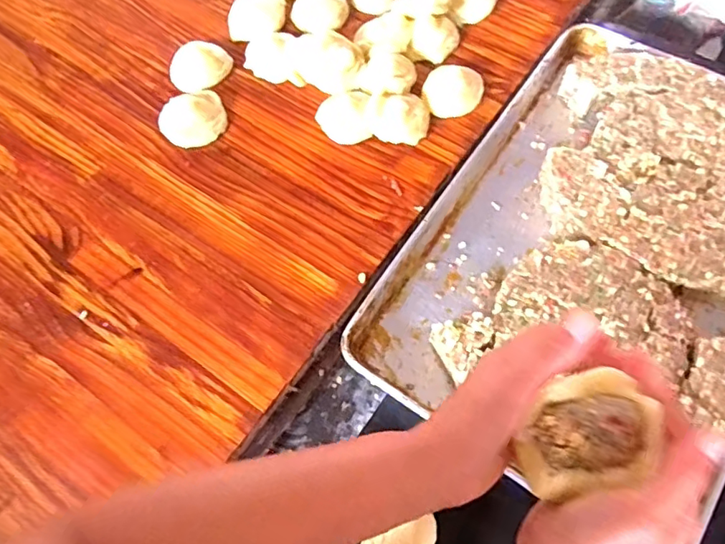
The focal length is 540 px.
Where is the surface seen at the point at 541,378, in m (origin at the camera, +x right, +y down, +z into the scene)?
(0.102, 0.060, 0.306)

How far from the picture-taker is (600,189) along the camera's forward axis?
65.1 centimetres

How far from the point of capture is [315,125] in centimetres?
75.4

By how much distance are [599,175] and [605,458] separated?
0.44m

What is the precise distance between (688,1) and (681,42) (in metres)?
0.07

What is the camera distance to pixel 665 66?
2.340 feet

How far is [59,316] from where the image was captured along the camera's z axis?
2.153 feet

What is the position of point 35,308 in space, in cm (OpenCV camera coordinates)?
(-38.8, 4.4, 65.9)

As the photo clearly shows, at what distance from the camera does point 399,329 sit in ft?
2.17

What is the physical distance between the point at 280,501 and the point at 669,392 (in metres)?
0.23

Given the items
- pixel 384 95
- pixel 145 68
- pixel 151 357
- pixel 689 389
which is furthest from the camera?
pixel 145 68

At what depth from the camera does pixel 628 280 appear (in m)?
0.60

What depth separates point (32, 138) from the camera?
77.4cm

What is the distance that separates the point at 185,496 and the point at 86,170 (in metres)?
0.60

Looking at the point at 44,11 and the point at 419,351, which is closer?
the point at 419,351

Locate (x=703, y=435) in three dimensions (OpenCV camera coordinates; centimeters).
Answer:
(34.0, 16.3, 53.1)

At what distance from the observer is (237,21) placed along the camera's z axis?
0.82m

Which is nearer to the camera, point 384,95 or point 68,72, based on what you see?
point 384,95

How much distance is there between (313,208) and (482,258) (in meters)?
0.23

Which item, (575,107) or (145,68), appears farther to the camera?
(145,68)

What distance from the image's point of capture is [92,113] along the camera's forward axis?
0.79 metres

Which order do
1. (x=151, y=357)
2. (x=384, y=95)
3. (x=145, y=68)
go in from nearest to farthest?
(x=151, y=357) → (x=384, y=95) → (x=145, y=68)

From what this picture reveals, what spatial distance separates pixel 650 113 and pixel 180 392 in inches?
26.27
